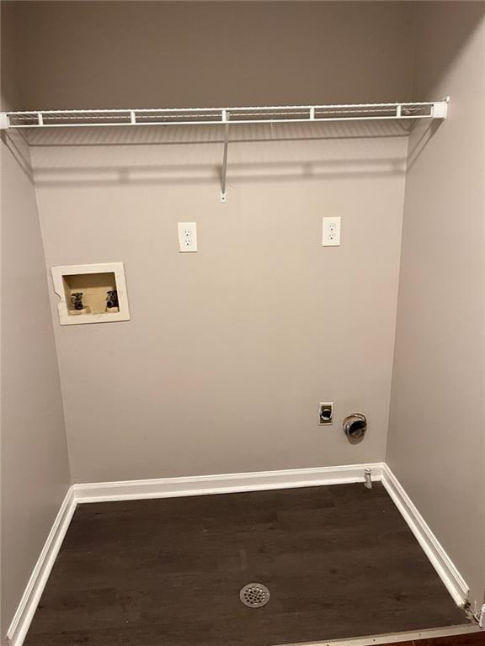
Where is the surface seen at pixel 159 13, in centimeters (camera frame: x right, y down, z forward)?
(-30, -112, 160)

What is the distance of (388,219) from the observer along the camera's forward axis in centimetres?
187

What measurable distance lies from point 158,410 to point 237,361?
1.40ft

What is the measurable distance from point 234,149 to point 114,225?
0.57 m

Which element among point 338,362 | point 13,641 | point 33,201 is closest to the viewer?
point 13,641

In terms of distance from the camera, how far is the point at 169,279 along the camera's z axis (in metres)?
1.86

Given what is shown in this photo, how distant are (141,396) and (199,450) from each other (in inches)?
15.1

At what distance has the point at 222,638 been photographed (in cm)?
145

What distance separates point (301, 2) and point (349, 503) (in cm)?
208

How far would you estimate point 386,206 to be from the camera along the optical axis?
73.1 inches

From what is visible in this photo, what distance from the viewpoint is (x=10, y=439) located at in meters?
1.44

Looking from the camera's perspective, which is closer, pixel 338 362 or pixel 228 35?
pixel 228 35

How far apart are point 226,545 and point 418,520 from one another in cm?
80

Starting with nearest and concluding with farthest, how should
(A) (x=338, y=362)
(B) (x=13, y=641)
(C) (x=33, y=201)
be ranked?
(B) (x=13, y=641), (C) (x=33, y=201), (A) (x=338, y=362)

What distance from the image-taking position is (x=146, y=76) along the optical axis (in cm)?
165

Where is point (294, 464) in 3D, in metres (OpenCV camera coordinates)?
(0.25, 0.69, 2.15)

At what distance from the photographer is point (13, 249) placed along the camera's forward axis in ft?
4.98

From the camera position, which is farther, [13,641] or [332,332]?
[332,332]

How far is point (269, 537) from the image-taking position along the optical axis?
185 centimetres

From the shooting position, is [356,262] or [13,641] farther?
[356,262]

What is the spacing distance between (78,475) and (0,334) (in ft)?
3.17

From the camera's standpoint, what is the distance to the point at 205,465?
6.91 ft

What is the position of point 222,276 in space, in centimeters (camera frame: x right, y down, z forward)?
(-8, -20, 187)
